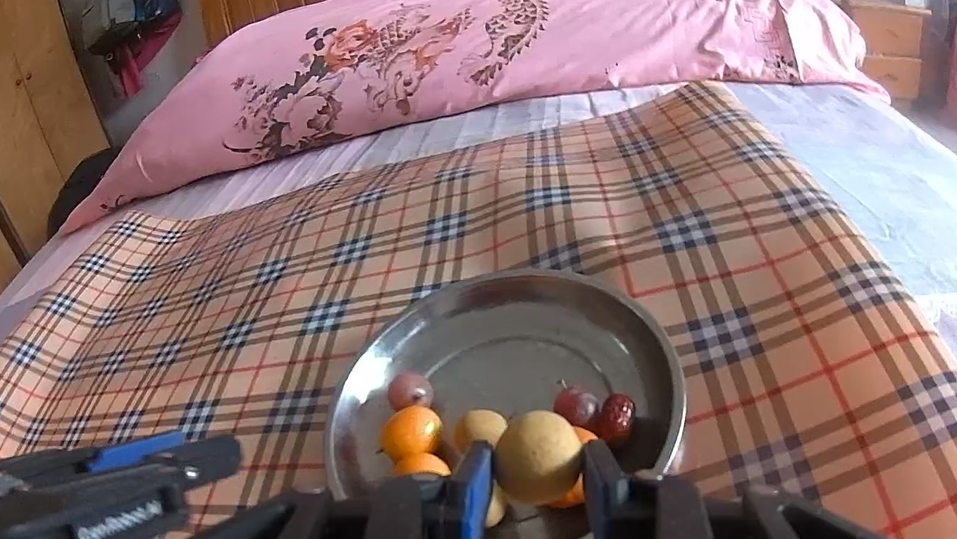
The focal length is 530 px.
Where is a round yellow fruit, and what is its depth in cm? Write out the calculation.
Location: (538, 464)
Endpoints: (538, 410), (538, 504)
Apparent size = 504 − 410 = 94 px
Real size ≈ 2.5 cm
Depth = focal length × real size ÷ apparent size = 530 × 2.5 ÷ 94 = 14.1 cm
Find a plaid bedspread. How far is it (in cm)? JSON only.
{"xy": [824, 388], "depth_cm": 25.7}
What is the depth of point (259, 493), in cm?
29.2
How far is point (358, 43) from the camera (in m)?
0.765
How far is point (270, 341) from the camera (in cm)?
40.7
